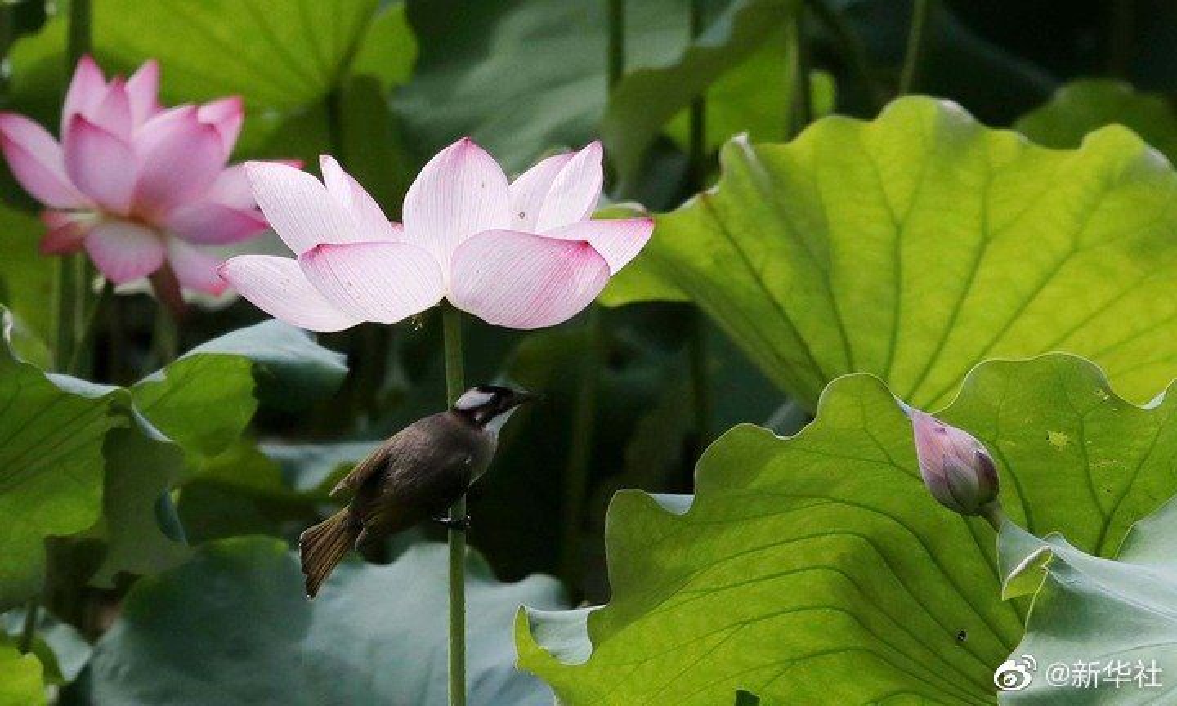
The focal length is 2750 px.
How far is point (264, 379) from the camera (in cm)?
226.9
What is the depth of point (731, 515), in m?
1.846
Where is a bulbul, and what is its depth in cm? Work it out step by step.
Position in the image: (411, 478)
Endpoints: (303, 567), (522, 391)
Size in pixels = sqrt((522 - 303)^2 + (567 - 391)^2) = 281 px
Real size: about 16.9 cm
Distance from the camera = focal length * real size / size in pixels = 2750 * 16.9 / 281 = 165.4 cm
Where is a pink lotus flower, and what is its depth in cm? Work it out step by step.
Position in the image: (437, 244)
Endpoints: (221, 270), (653, 227)
Size in pixels = sqrt((653 - 221)^2 + (270 - 227)^2) = 434 px
Real size: about 26.2 cm
Distance from the camera = focal length * real size / size in pixels = 2750 * 26.2 / 434 = 166.0 cm
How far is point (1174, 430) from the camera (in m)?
1.863
